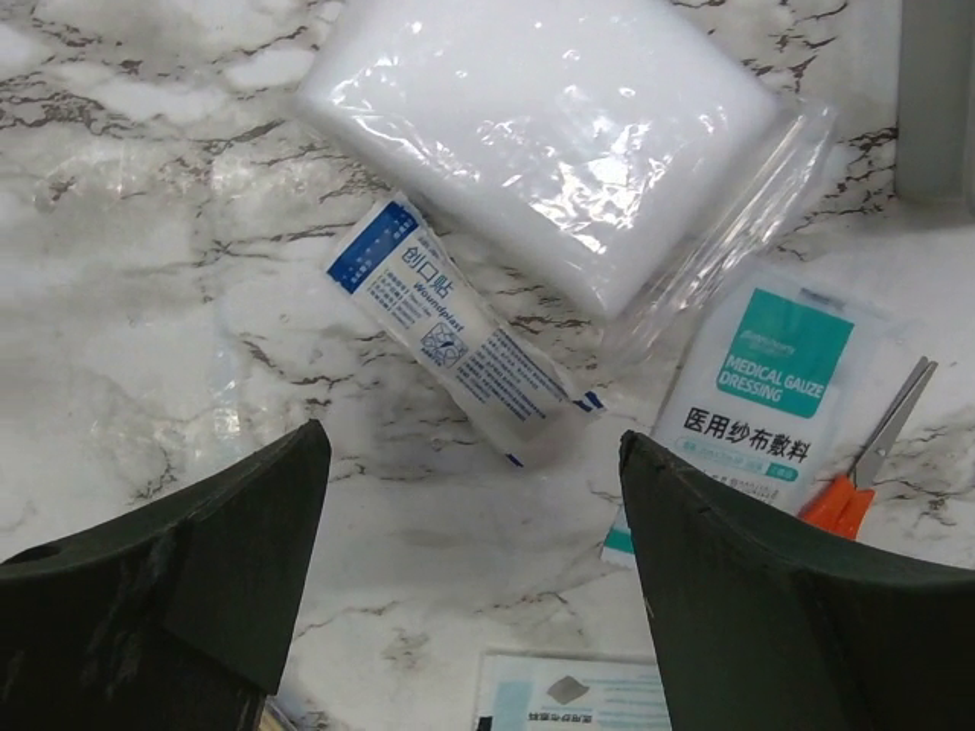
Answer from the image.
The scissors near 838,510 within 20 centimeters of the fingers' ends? Yes
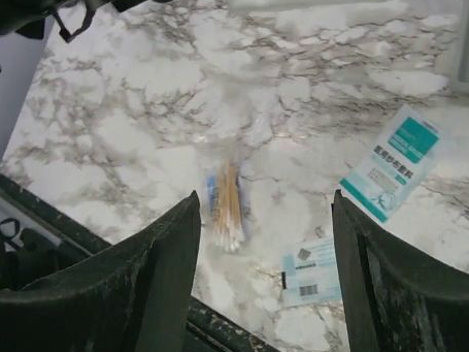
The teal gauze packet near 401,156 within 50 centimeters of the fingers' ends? Yes
